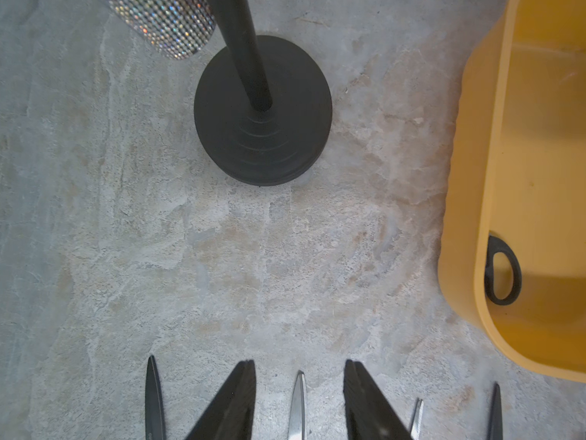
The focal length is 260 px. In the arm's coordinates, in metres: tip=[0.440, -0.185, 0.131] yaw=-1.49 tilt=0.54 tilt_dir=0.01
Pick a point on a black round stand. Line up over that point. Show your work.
Black round stand: at (264, 101)
Where the gripper would land: (299, 295)
Gap right in the picture ≈ -0.025 m
Gap up in the picture ≈ 0.131 m
Picture right, in the arm's axes = (cos(yaw), sin(yaw)) = (cos(-1.49), sin(-1.49)) = (0.081, -0.997)
Picture up, in the arm's axes = (-sin(yaw), cos(yaw)) = (0.997, 0.081)
Move = gap right × picture right + gap up × picture up = -0.025 × (0.081, -0.997) + 0.131 × (0.997, 0.081) = (0.129, 0.036) m
New position = tip + move = (0.440, -0.185) + (0.129, 0.036) = (0.569, -0.149) m
Length of the move = √(0.129² + 0.036²) = 0.134 m
Lined up before the move (within 0.02 m)? 0.134 ≥ 0.02, so no
